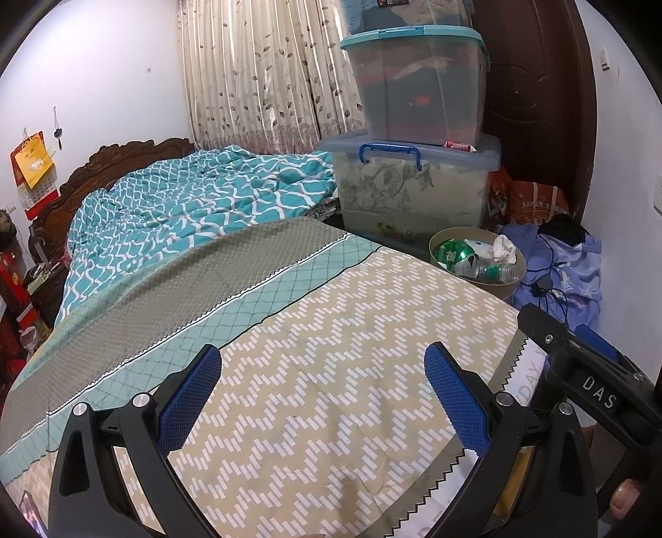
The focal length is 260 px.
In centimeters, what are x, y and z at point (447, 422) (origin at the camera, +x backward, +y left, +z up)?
(-20.1, -12.0, -14.2)

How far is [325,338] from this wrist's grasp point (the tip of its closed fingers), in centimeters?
18.5

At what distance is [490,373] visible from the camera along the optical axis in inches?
9.10

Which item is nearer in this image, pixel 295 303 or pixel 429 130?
pixel 295 303

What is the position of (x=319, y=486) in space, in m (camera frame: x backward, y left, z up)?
(-0.169, 0.005, -0.182)

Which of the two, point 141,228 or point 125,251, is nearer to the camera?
point 125,251

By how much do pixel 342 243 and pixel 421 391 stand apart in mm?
336

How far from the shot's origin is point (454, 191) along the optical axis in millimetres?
500

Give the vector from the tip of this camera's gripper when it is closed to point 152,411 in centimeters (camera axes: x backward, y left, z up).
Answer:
(7.5, 5.2, -0.5)

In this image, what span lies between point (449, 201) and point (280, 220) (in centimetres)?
41.7

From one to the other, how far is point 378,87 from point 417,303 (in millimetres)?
541

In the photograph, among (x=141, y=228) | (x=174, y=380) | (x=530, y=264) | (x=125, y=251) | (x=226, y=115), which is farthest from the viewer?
(x=226, y=115)

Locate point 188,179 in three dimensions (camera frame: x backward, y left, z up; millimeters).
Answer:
(-1602, 1034, 748)

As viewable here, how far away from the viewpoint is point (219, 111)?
163.1 centimetres

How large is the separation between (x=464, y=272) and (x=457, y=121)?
36.4 cm

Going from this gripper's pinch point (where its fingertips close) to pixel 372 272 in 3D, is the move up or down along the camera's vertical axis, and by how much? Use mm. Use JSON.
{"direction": "up", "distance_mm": 45}

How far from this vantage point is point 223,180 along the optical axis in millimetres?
1205

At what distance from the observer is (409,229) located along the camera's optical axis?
2.062ft

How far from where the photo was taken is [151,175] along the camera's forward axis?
5.234ft

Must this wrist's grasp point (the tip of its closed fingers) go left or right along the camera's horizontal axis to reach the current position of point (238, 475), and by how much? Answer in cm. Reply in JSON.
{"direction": "left", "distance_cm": 8.2}

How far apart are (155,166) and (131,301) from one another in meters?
1.831

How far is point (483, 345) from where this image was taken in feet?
0.867

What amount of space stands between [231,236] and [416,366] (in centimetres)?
48.1

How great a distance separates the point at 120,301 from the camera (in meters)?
0.449

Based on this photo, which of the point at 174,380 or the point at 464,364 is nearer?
the point at 174,380

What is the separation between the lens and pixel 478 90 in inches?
14.95

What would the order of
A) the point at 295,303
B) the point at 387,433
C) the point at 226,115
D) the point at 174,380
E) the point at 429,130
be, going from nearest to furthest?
the point at 174,380 → the point at 387,433 → the point at 295,303 → the point at 429,130 → the point at 226,115
